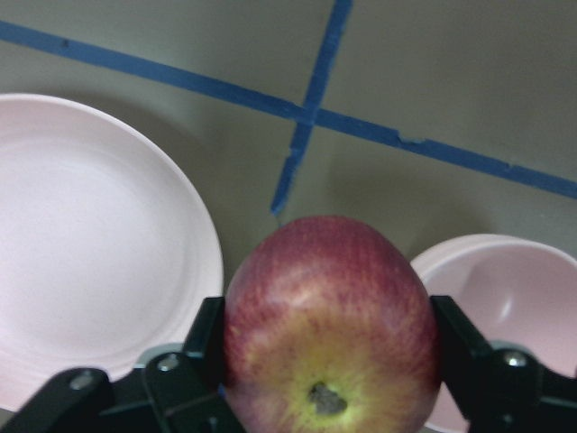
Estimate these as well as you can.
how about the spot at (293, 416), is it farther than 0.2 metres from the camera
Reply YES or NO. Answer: NO.
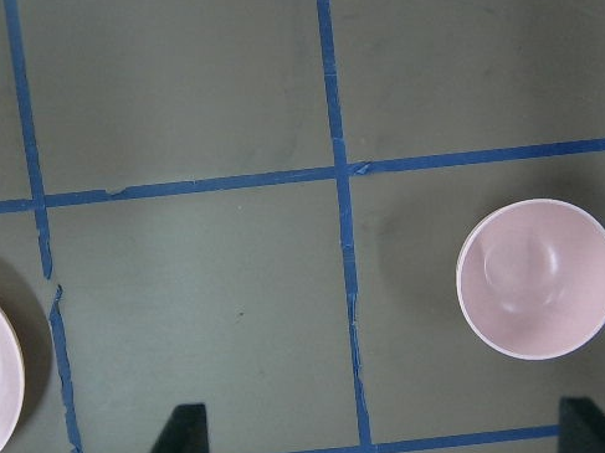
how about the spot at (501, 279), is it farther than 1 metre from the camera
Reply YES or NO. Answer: NO.
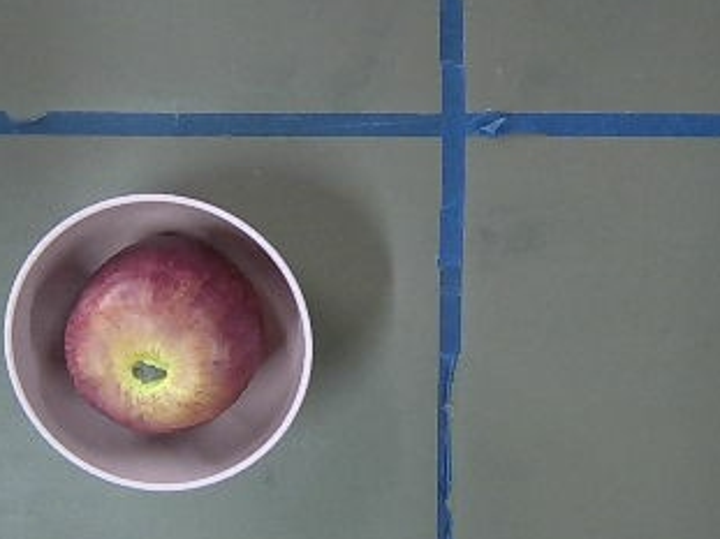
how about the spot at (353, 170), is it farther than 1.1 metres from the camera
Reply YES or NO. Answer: NO.
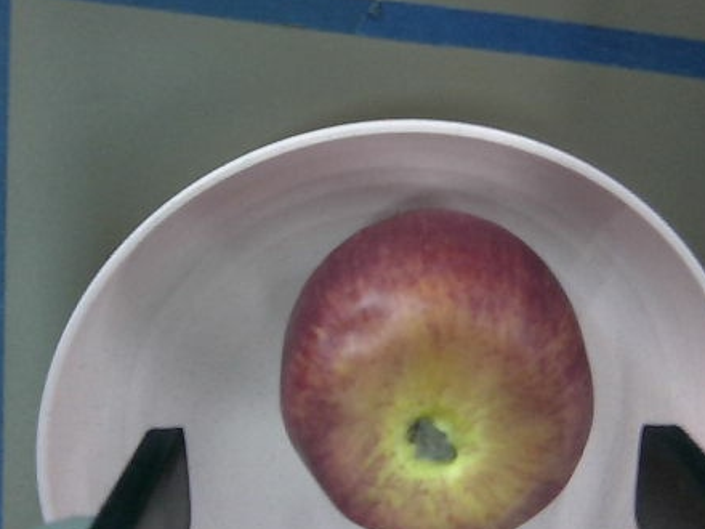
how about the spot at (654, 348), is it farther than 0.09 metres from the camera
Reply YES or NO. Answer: YES.
